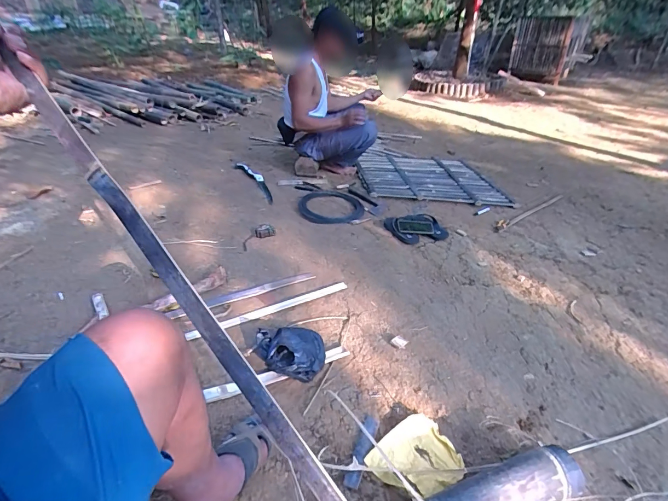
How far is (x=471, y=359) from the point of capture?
3.446 feet

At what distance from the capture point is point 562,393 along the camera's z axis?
964 mm

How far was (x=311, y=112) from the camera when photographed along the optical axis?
6.417 ft

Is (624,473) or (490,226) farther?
(490,226)

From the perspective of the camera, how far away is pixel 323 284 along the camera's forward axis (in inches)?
52.34

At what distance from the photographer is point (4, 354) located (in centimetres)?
99.0

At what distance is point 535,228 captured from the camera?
6.065 feet

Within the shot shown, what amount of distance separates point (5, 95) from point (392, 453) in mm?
892

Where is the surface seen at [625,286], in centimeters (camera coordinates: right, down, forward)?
(117.9, 14.5, 145.0)

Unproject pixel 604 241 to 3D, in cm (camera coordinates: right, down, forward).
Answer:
(136.5, -4.6, 180.4)

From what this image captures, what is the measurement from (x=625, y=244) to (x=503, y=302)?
3.354ft

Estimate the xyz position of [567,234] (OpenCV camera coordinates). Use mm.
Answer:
(1198, -83, 1836)

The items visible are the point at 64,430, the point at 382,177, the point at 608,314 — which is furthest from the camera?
the point at 382,177

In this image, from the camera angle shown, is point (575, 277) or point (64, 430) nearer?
point (64, 430)

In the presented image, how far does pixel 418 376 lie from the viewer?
39.01 inches

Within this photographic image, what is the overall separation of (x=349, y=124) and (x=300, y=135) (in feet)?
1.18

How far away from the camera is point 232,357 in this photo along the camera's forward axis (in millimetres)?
381

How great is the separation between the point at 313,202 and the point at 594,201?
182.5 centimetres

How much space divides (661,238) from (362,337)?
6.028ft

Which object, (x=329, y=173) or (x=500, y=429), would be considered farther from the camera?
(x=329, y=173)

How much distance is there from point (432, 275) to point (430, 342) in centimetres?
37.8

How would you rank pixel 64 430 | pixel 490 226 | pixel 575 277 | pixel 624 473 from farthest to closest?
pixel 490 226
pixel 575 277
pixel 624 473
pixel 64 430

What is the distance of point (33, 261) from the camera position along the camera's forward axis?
4.686ft
